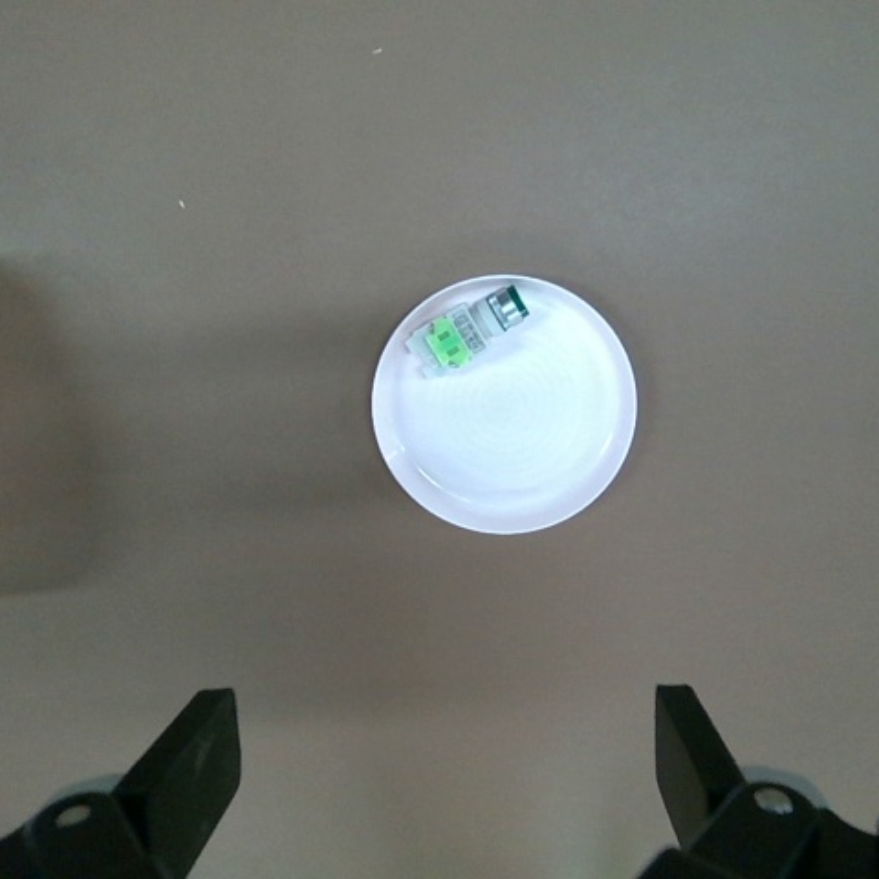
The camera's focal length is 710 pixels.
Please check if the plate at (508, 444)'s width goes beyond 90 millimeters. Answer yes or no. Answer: Yes
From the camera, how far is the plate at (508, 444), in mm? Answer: 517 millimeters
